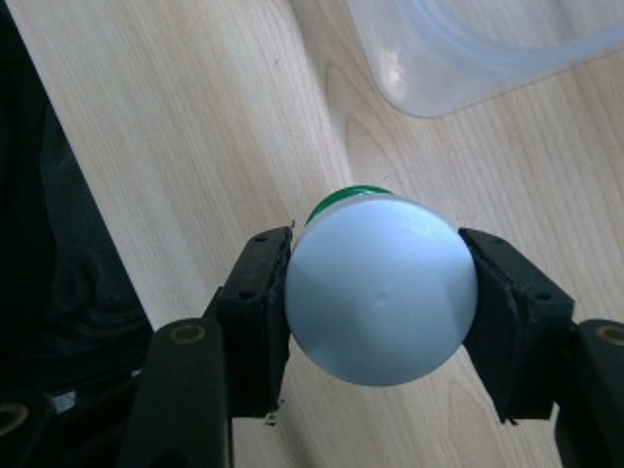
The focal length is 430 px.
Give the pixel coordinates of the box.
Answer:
(468,49)

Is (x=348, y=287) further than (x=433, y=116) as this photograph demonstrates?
No

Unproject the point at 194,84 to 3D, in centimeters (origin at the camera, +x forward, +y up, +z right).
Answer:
(21.1, 7.3, -5.8)

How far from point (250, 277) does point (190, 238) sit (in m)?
0.14

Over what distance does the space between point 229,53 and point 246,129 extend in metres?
0.04

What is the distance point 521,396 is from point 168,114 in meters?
0.20

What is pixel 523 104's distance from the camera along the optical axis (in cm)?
20.8

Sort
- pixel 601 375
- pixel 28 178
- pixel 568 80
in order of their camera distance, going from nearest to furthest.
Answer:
pixel 601 375
pixel 568 80
pixel 28 178

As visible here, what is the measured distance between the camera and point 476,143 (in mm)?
210

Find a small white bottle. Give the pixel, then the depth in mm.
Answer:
[379,289], 82 mm

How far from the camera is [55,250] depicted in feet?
1.00

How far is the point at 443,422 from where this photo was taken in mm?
222

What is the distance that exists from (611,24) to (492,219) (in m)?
0.11

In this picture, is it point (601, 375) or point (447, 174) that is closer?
point (601, 375)

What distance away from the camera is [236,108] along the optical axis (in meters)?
0.21

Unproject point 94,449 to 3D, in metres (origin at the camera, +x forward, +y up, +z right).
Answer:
(0.061, -0.030, -0.031)

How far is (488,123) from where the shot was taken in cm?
20.9

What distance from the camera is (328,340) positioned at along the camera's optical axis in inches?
3.33

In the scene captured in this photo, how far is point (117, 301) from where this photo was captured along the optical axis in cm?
33.2
